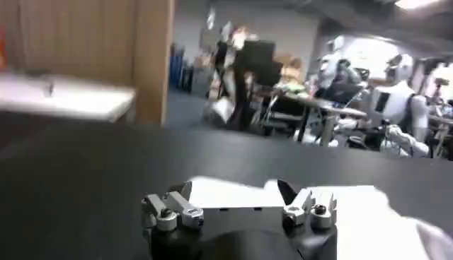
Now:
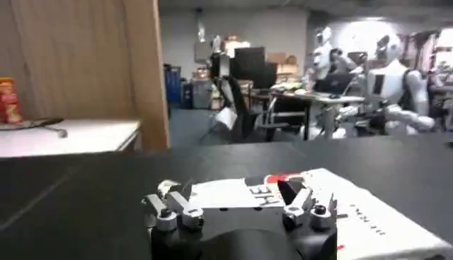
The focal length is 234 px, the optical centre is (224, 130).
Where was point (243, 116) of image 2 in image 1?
[243, 109]
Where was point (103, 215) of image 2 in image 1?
[79, 189]
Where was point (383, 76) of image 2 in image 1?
[388, 95]
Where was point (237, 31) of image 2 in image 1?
[248, 24]
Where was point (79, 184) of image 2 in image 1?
[56, 148]
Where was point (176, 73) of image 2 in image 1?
[178, 55]
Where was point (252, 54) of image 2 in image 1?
[261, 49]
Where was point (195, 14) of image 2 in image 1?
out of view
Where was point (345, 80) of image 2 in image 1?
[351, 92]
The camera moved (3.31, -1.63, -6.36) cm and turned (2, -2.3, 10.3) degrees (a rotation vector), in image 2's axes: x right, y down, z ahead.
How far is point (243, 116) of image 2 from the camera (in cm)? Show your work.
Match in image 1: (243, 109)
Lens distortion: small
Without the rotation = (243, 109) rotated by (-2, 2.3, -10.3) degrees = (249, 113)
Disparity in x = 249 - 243 = 6 px, too small to triangulate
Estimated depth ~ 176.0 cm
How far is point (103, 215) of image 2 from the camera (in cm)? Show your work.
Match in image 1: (79, 189)
Lens distortion: small
Without the rotation = (79, 189) rotated by (-2, 2.3, -10.3) degrees = (103, 220)
Disparity in y = 220 - 215 = 5 px, too small to triangulate
Estimated depth ~ 36.3 cm
